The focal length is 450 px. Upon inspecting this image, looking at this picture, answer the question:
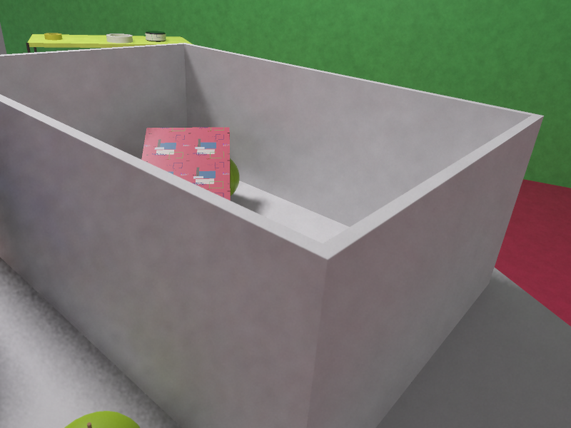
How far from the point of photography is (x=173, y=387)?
358 millimetres

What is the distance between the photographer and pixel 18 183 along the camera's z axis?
44.1 centimetres

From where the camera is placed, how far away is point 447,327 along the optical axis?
47.5cm

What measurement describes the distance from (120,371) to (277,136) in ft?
1.424

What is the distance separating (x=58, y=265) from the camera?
44.1 cm

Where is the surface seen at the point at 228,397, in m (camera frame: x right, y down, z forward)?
(-0.038, 0.124, 0.306)

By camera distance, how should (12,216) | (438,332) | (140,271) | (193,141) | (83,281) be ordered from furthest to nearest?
(193,141)
(12,216)
(438,332)
(83,281)
(140,271)

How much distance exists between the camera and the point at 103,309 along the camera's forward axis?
40.1 centimetres

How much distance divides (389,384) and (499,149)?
217 millimetres

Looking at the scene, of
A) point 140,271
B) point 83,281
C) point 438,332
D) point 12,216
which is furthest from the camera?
point 12,216

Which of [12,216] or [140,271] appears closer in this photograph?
[140,271]

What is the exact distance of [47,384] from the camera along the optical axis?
15.84 inches

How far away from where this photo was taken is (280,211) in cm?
72.4

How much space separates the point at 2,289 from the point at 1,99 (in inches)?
8.89

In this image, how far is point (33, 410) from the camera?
1.240ft

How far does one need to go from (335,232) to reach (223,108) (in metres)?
0.304

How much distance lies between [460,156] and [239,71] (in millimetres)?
381

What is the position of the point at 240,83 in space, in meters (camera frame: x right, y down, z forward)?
(-0.075, -0.214, 0.746)

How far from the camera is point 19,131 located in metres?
0.396

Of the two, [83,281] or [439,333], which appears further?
[439,333]

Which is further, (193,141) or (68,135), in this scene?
(193,141)

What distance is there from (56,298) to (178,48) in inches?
19.68

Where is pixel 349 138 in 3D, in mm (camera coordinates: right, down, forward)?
(91, -107, 642)
